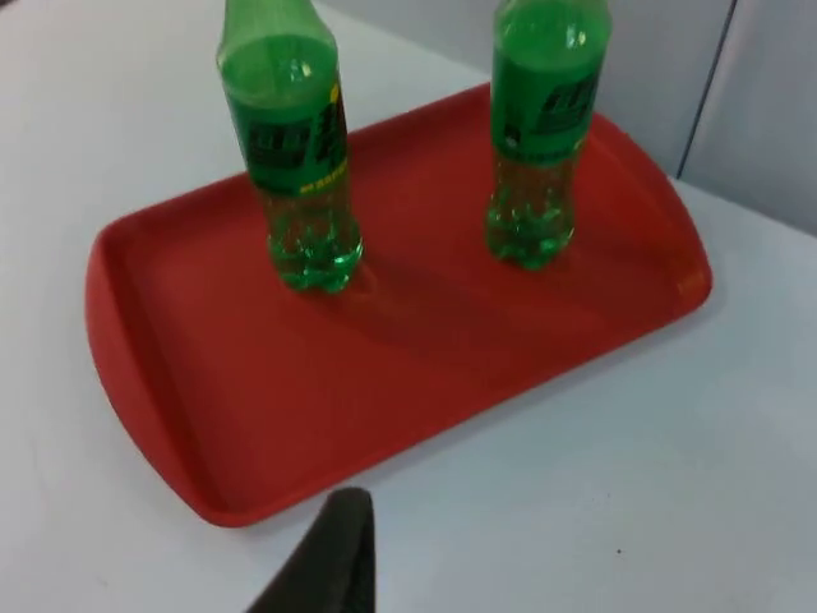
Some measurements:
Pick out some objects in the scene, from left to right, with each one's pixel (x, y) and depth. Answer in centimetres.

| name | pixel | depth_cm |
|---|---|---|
| red tray | [252, 397] | 47.3 |
| green plastic bottle | [277, 60] | 38.2 |
| green plastic bottle | [549, 55] | 39.2 |

